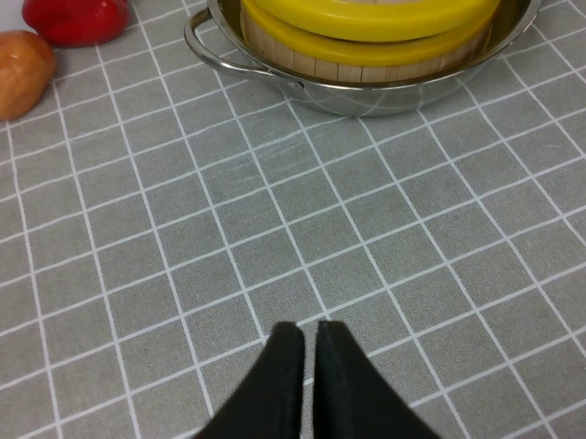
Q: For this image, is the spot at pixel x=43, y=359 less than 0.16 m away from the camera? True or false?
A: False.
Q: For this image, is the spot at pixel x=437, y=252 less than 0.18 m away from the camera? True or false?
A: False.
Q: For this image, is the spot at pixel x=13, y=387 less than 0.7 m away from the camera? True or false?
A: True.
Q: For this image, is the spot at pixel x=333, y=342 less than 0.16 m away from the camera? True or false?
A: True.
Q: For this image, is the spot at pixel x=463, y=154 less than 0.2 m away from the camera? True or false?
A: False.
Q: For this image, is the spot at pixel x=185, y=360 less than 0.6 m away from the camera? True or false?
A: True.
